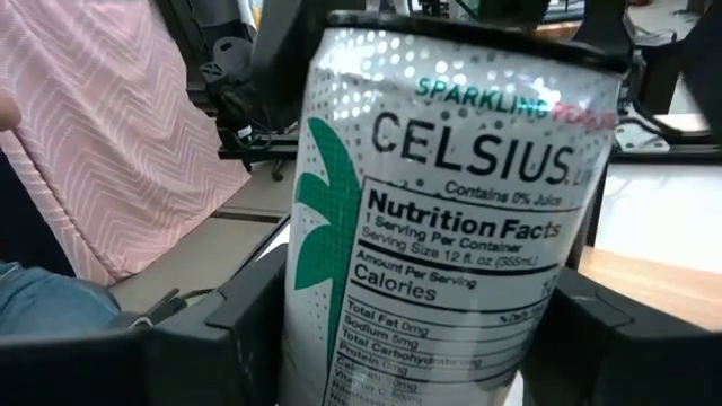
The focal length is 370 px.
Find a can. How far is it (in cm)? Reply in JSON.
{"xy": [459, 120], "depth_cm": 4.9}
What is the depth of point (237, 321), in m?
0.063
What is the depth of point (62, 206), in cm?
169.7
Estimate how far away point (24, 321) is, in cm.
50.7
